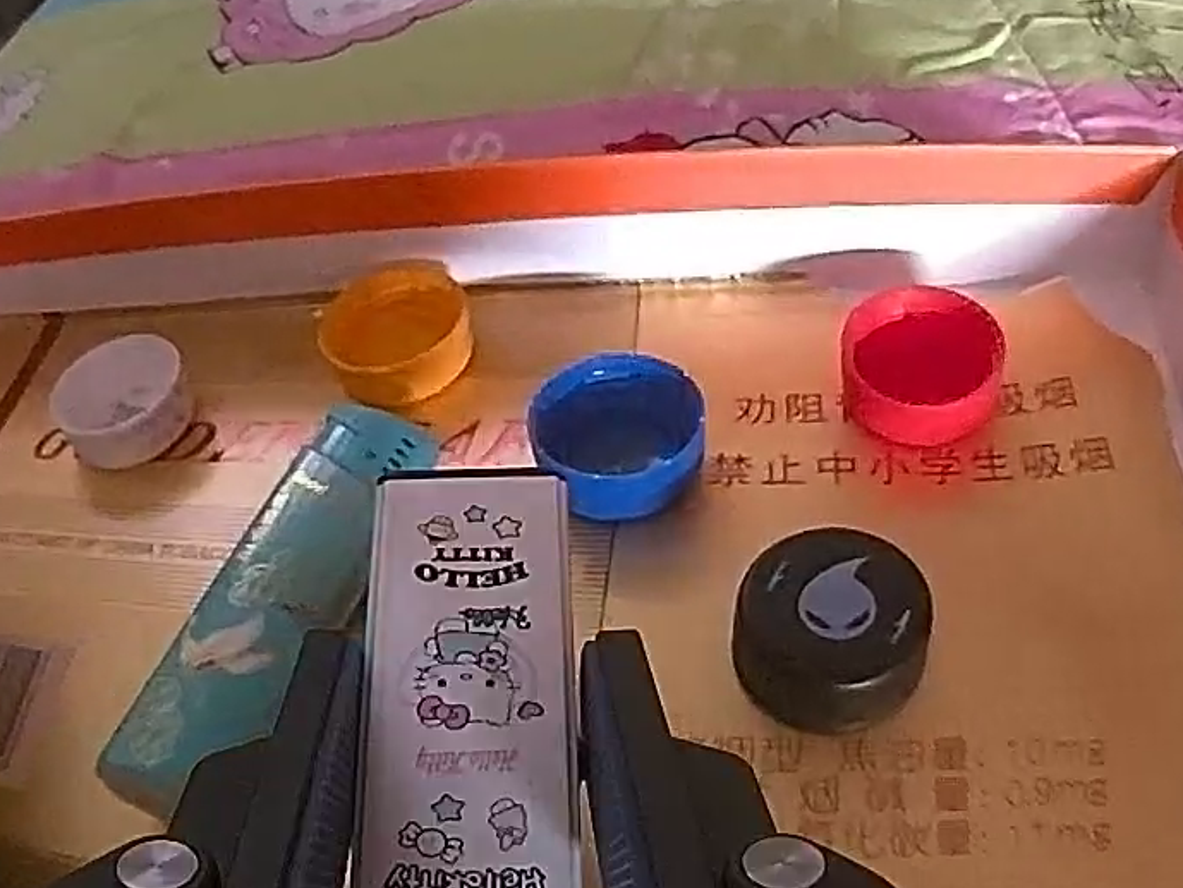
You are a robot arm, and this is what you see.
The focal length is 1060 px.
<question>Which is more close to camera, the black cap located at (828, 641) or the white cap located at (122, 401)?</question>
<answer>the black cap</answer>
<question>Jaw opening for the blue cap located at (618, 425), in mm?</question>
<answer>about 29 mm</answer>
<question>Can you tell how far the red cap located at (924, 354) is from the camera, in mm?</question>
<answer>about 179 mm</answer>
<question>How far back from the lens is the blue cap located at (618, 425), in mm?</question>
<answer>about 180 mm</answer>
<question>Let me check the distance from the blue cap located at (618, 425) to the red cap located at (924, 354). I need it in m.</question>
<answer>about 0.058 m</answer>
